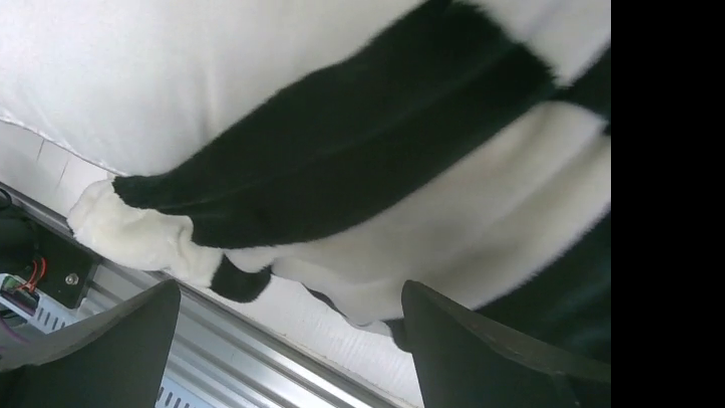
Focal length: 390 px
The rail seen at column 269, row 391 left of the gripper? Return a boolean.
True
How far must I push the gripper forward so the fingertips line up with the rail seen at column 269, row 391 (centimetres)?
5.3
